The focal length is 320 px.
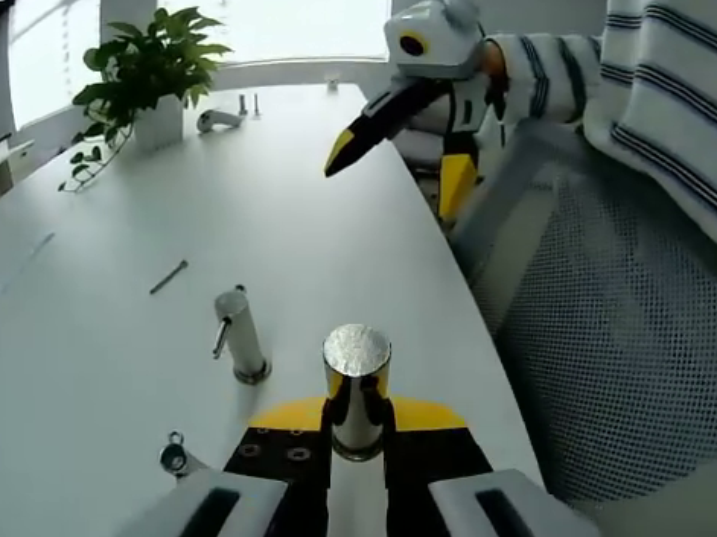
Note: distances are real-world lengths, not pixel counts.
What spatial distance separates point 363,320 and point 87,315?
0.258m

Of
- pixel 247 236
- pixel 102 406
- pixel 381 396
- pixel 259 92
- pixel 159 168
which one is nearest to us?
pixel 381 396

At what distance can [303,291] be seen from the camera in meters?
0.268

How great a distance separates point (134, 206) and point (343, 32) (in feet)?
7.038

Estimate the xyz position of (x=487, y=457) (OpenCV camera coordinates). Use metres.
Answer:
(0.077, 0.112, 0.156)

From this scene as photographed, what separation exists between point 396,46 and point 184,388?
1.020 ft

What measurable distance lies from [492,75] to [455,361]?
24.2 centimetres

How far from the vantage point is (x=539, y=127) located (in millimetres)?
248

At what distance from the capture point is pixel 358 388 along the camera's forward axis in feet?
0.288

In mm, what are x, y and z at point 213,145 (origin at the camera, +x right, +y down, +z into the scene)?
(-319, -271, 622)

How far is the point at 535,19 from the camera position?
154.3 centimetres

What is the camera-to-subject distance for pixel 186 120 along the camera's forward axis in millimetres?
876

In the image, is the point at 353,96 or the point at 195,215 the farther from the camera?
the point at 353,96

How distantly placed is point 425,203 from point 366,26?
215.8cm

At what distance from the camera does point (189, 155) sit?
0.568 meters

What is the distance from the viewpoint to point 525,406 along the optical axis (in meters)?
0.212

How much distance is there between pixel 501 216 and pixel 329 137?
47.1cm

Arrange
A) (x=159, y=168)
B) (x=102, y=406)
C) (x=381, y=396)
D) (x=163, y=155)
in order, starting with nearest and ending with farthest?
(x=381, y=396) < (x=102, y=406) < (x=159, y=168) < (x=163, y=155)

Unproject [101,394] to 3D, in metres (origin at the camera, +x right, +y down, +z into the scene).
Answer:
(-0.185, 0.094, 0.164)

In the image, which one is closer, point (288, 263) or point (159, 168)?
point (288, 263)

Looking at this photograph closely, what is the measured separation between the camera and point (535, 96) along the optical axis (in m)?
0.245

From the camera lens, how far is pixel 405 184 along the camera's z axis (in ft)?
1.482

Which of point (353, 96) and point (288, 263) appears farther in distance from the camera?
point (353, 96)
